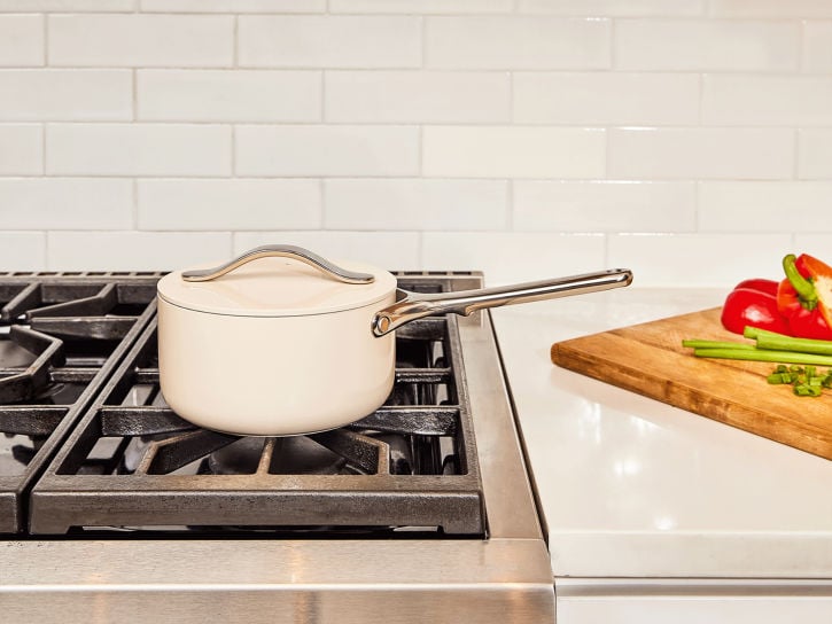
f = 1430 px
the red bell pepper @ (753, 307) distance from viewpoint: 144.4 cm.
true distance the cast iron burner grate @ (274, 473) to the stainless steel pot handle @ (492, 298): 23.5 cm.
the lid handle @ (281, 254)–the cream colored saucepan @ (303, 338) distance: 11.2 cm.
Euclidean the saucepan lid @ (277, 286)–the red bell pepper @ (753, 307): 53.2 cm.
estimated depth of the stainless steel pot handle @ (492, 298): 121.1 cm.
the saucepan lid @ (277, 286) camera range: 116.6 cm.
